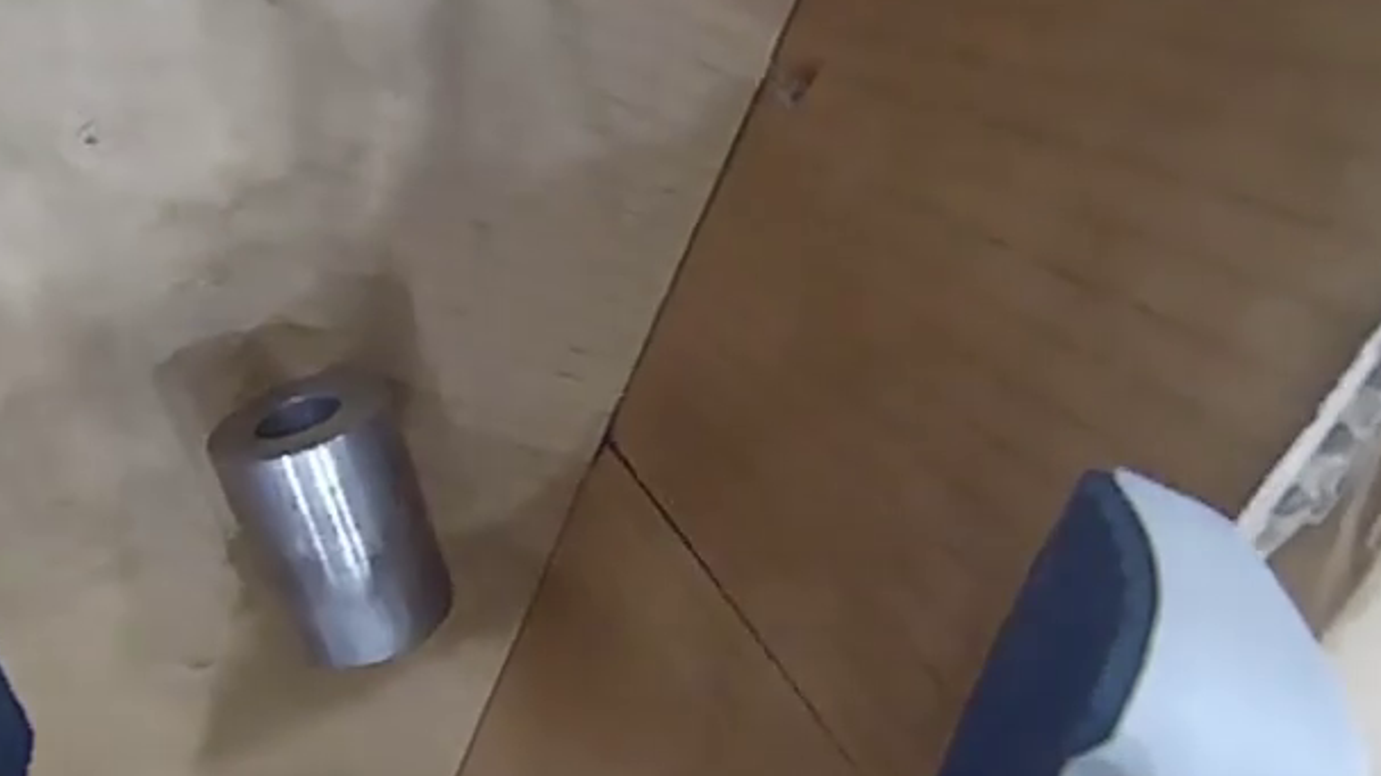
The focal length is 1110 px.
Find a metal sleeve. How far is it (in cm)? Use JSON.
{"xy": [331, 535], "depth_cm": 21.4}
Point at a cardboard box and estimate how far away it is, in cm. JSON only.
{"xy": [1170, 42], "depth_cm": 14.4}
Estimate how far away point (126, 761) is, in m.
0.263
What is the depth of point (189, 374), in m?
0.226
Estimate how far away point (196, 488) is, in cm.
23.7
